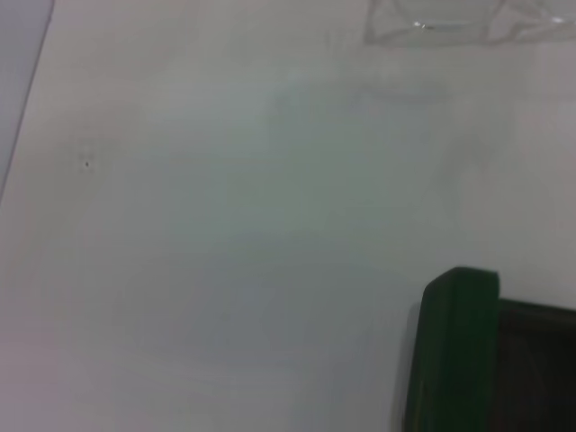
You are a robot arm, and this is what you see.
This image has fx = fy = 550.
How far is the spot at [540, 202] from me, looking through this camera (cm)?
27.9 cm.
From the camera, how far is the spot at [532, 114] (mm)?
294 mm.
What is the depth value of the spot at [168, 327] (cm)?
32.4 cm.
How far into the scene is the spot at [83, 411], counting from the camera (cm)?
32.8 cm.
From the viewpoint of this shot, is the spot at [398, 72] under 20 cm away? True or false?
False.
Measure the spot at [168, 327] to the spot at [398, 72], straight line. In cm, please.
20.2 cm.
